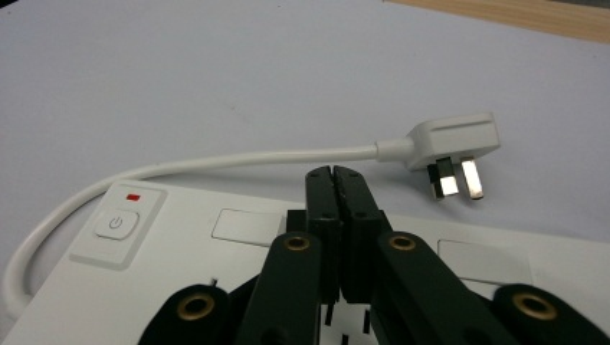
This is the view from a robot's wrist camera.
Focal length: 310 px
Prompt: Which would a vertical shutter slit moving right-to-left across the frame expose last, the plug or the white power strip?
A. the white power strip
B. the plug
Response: A

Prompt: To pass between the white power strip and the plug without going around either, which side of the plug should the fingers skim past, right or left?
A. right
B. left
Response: B

